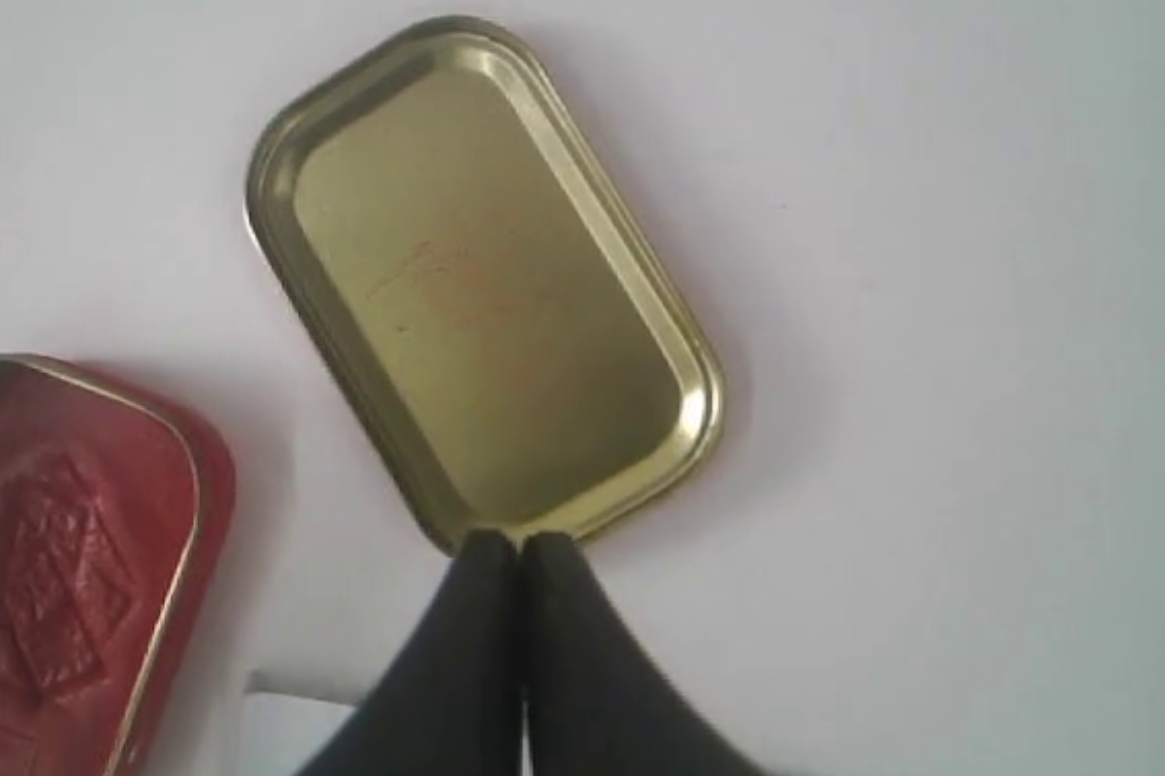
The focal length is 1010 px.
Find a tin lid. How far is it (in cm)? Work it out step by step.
Location: (476, 283)
Edges: (343, 70), (617, 520)
Size in pixels = √((617 - 343)² + (520 - 70)²) = 527 px
Real size ≈ 14.2 cm
Distance from the camera = focal length · real size / size in pixels = 1010 · 14.2 / 527 = 27.2 cm
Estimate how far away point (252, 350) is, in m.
0.281
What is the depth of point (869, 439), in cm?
25.9
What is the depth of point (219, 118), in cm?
28.6
